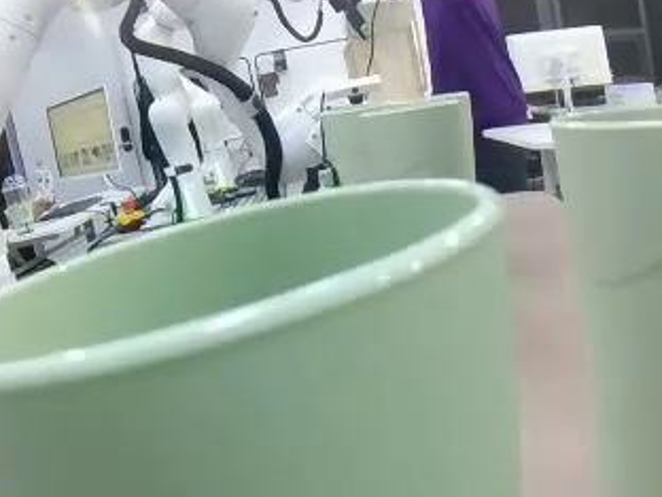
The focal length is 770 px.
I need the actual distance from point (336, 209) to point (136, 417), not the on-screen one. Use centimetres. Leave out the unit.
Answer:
6.8
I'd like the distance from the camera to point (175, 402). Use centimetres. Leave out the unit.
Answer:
5.9
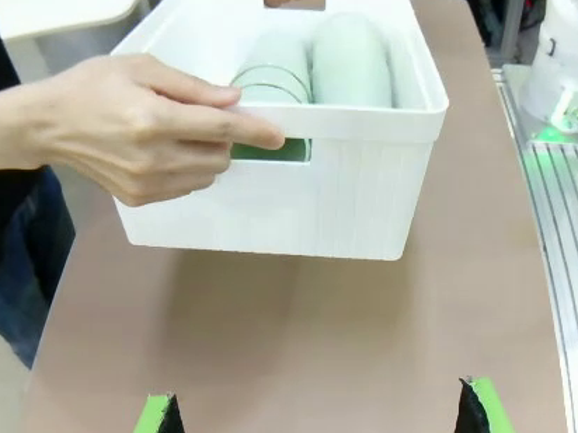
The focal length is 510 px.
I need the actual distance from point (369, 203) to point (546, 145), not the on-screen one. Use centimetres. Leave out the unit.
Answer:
67.8
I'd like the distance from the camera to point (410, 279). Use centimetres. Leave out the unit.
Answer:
57.1
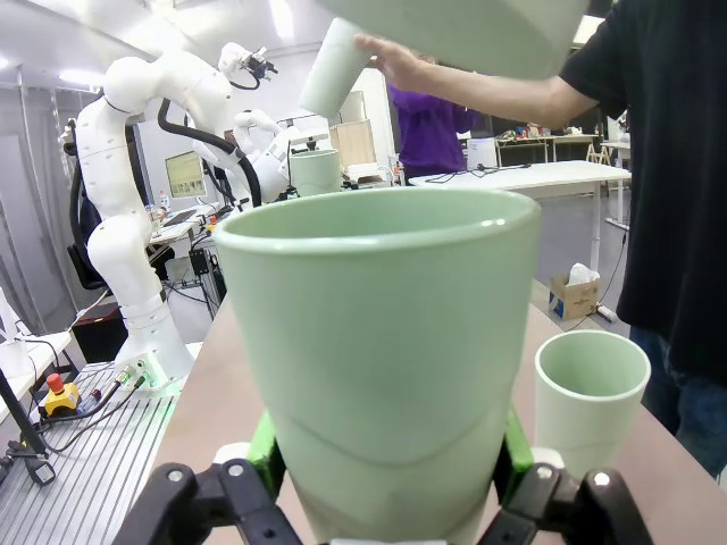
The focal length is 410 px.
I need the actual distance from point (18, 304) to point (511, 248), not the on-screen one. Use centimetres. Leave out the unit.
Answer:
438.9
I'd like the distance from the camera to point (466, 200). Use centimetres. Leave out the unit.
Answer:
10.9
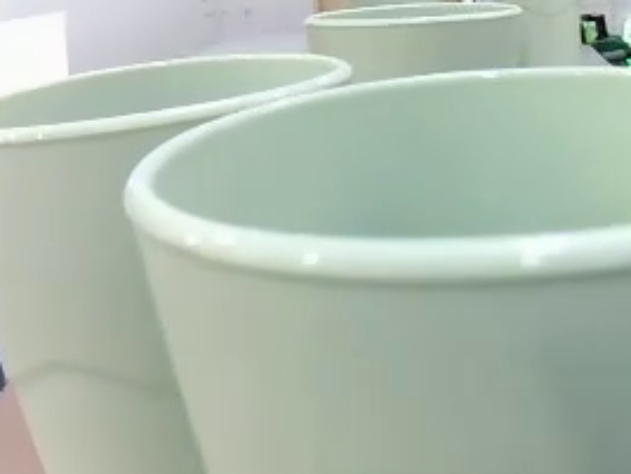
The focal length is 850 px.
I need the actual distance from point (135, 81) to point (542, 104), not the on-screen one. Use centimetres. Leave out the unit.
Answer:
12.6
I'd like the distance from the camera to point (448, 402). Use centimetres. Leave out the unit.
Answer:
6.0
